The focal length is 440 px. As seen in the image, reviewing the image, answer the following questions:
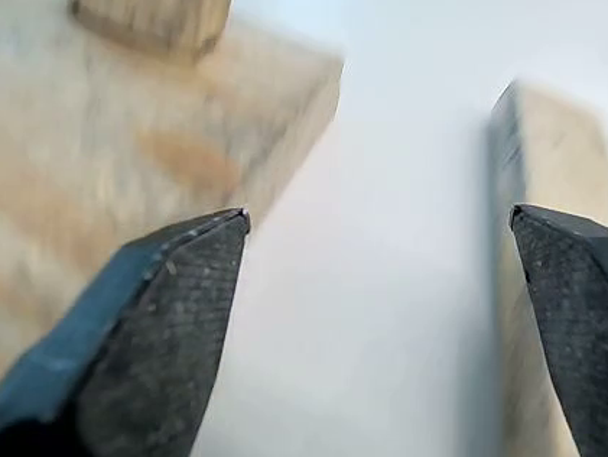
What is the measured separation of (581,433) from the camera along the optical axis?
0.065 metres

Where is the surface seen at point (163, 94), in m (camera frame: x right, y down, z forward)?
(-0.040, -0.039, 0.133)

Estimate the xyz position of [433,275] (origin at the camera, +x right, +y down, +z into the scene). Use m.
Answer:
(0.037, 0.013, 0.122)

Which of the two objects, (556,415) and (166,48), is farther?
(166,48)

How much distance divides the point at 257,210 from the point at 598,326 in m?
0.086

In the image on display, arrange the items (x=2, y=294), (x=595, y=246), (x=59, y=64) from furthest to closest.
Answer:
1. (x=59, y=64)
2. (x=2, y=294)
3. (x=595, y=246)

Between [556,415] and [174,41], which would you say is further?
[174,41]

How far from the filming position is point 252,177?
0.389ft

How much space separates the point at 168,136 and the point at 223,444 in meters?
0.075

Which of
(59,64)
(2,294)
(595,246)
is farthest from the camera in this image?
(59,64)

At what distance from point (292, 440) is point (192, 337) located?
0.031 m

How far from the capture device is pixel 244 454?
0.089 meters

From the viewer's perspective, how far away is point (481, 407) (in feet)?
0.324

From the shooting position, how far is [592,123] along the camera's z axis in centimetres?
14.6

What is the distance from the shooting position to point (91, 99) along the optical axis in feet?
0.413

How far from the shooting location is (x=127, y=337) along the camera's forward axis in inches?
2.46

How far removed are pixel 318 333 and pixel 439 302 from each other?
3.5 centimetres

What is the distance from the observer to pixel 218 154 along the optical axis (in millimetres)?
119

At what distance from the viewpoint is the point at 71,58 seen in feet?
0.445

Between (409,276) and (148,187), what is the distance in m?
0.071

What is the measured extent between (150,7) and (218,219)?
0.295 feet

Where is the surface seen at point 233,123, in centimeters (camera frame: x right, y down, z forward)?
(-2.0, -3.0, 12.9)
